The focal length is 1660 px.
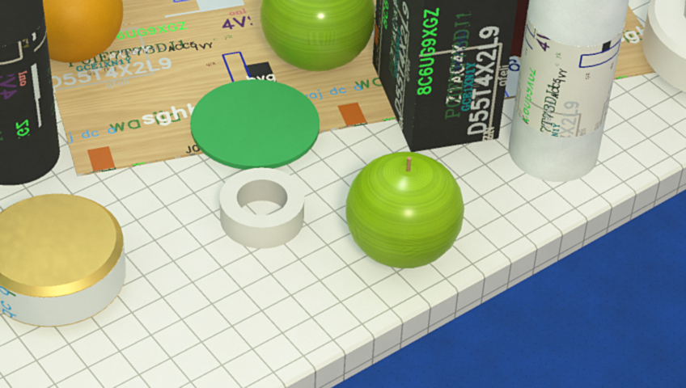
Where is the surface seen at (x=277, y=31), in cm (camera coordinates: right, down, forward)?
(-4.4, -11.0, 111.8)

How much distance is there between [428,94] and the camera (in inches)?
42.01

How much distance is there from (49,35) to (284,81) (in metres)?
0.16

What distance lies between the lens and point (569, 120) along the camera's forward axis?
3.447ft

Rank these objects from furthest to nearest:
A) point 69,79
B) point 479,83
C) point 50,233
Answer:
point 69,79
point 479,83
point 50,233

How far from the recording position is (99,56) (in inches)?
45.67

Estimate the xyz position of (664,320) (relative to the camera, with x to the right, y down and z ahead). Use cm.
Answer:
(36.4, 14.3, 187.9)

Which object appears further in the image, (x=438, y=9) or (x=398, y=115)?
(x=398, y=115)

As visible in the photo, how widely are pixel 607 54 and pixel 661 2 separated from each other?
168 mm

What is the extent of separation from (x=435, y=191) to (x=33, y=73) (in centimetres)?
25.7

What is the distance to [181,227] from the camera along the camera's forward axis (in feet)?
3.44

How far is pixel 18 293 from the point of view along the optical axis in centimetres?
96.2

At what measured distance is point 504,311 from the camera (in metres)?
1.88

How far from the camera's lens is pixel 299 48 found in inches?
43.94

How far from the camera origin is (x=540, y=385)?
1.80 m

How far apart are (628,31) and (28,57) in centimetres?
44.3

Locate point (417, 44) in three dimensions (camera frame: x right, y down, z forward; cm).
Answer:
(4.6, -9.4, 104.2)

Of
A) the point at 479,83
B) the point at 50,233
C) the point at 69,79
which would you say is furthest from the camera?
the point at 69,79

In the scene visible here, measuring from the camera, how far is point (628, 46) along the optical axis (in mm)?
1188

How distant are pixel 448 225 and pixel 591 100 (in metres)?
0.13

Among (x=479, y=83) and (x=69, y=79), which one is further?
(x=69, y=79)

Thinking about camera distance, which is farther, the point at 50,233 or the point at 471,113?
the point at 471,113

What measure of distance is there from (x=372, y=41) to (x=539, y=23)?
0.641 feet
